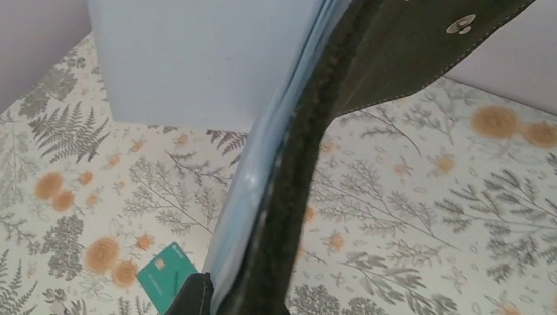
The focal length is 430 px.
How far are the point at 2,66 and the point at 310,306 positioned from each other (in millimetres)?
610

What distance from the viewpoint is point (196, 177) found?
0.496m

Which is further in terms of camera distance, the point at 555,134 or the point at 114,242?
the point at 114,242

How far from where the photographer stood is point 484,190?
0.420 metres

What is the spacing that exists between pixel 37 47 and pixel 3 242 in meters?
0.349

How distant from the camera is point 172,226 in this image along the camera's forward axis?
0.469 meters

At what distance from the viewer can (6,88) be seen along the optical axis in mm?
670

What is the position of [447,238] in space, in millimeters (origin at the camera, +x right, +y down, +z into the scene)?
(146, 71, 404)

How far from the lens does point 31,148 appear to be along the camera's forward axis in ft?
1.913

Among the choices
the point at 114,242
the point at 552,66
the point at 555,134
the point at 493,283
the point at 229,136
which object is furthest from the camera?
the point at 229,136

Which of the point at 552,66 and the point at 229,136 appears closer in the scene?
the point at 552,66

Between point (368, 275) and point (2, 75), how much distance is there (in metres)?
0.639

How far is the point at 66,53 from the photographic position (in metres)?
0.726

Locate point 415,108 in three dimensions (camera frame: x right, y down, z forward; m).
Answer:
(0.143, -0.053, 0.481)

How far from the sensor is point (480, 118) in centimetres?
45.8

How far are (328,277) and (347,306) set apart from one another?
0.030m

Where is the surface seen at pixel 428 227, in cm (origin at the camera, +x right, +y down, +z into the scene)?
(13.3, 6.3, 41.3)

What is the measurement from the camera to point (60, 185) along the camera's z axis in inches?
21.12

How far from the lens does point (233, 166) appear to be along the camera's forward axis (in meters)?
0.493

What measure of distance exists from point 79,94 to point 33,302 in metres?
0.309

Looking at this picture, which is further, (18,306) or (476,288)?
(18,306)

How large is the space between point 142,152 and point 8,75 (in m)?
0.333

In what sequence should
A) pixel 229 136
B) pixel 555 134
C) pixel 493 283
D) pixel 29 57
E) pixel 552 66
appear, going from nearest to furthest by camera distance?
pixel 493 283
pixel 552 66
pixel 555 134
pixel 229 136
pixel 29 57
